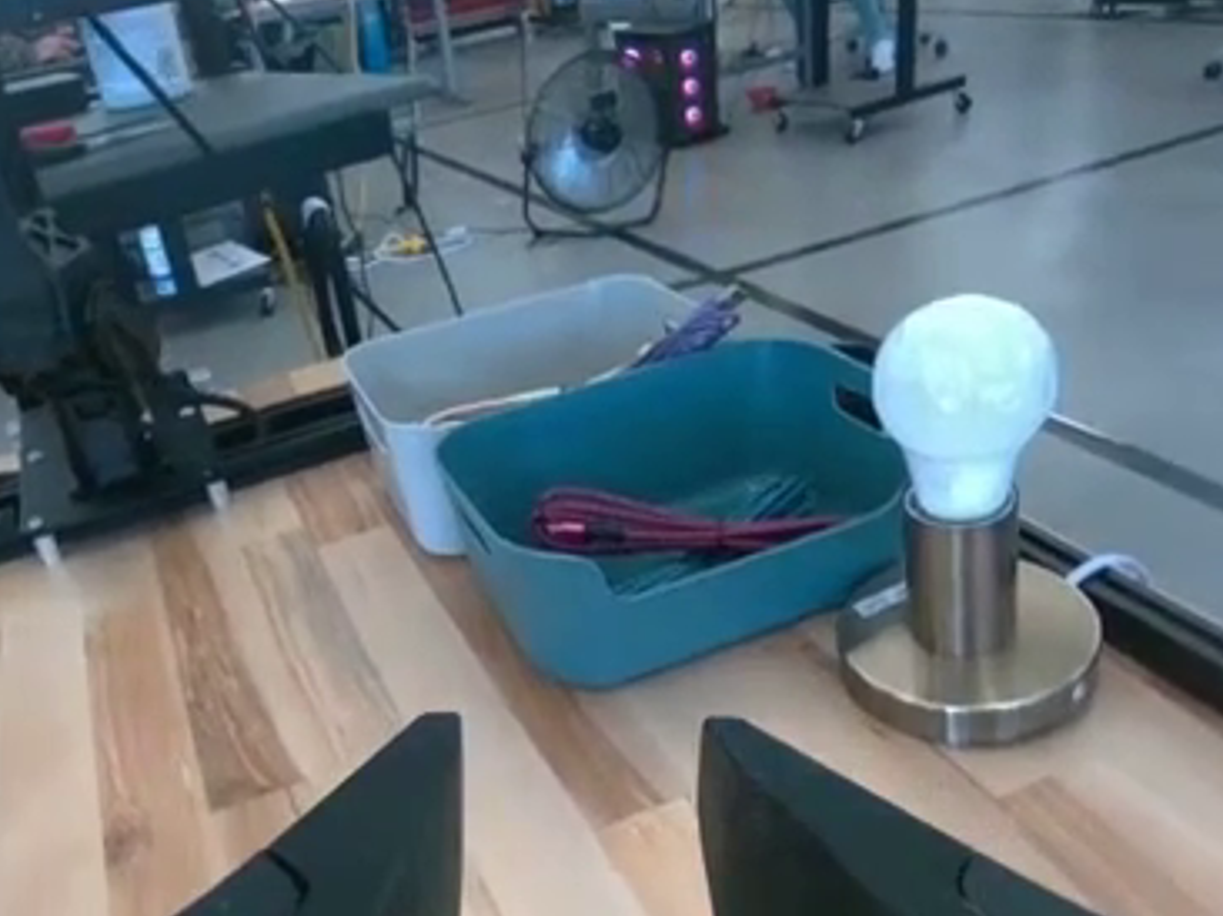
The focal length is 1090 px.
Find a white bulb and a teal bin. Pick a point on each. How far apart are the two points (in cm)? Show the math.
White bulb: at (964, 379), depth ≈ 35.3 cm
Teal bin: at (720, 419), depth ≈ 56.2 cm
Difference in the image plane ≈ 3.7 cm
Depth difference = 56.2 − 35.3 = 20.9 cm
Distance = √(difference in the image plane² + depth difference²) = √(3.7² + 20.9²) = 21.2 cm
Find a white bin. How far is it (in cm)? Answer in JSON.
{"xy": [549, 339], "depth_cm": 66.4}
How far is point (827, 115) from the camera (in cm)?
461.0
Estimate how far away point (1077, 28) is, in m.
5.196
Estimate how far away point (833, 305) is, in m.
3.058
